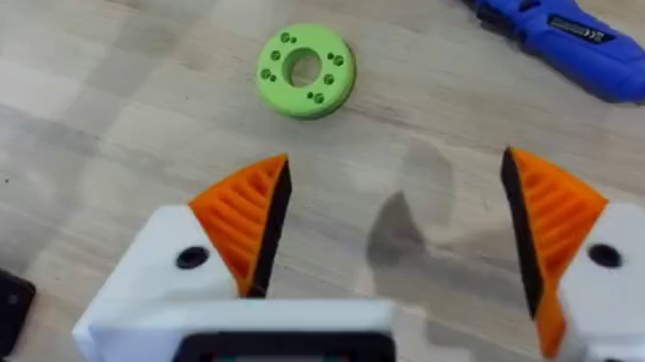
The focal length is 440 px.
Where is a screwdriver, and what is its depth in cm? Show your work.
Position in the image: (548, 23)
Opposite edges: (542, 59), (577, 4)
Size in the image = sqrt((577 - 542)**2 + (59 - 4)**2) = 65 px
True size ~ 5.1 cm
Distance from the camera = focal length * true size / size in the image = 440 * 5.1 / 65 = 34.5 cm
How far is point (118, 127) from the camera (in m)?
0.441
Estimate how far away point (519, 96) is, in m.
0.387
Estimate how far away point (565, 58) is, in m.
0.356
